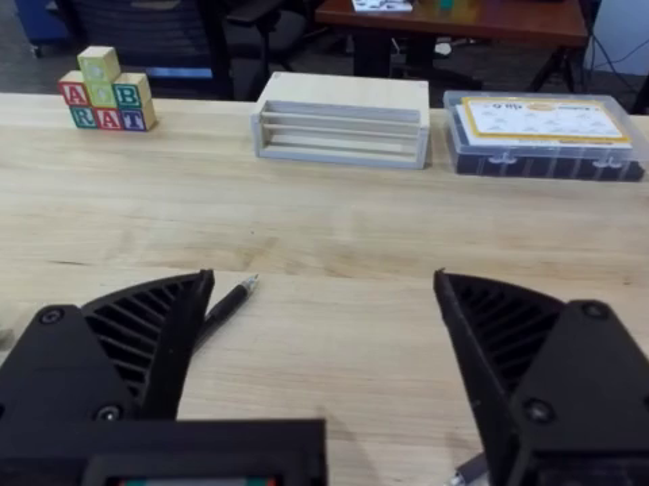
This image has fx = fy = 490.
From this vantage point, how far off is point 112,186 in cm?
49.6
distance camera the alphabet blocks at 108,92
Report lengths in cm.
55.5
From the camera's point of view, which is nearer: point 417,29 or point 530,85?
point 417,29
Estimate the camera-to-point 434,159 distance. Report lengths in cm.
54.1
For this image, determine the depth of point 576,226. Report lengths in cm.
45.7
